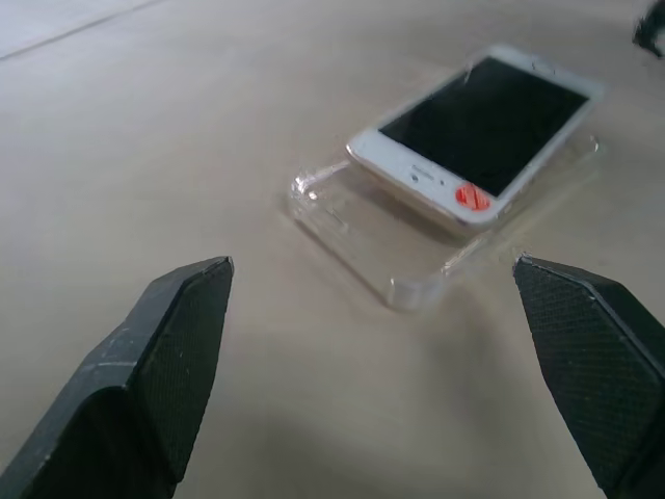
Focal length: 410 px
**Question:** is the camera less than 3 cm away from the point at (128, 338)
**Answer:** no

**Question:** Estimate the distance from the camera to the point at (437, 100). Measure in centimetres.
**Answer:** 17.0 cm

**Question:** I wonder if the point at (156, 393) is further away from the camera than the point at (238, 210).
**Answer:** no

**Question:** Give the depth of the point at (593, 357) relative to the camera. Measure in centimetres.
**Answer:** 7.0 cm

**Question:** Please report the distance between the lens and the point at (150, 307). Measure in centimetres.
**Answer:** 6.9 cm

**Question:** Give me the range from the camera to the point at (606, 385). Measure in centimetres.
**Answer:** 6.6 cm

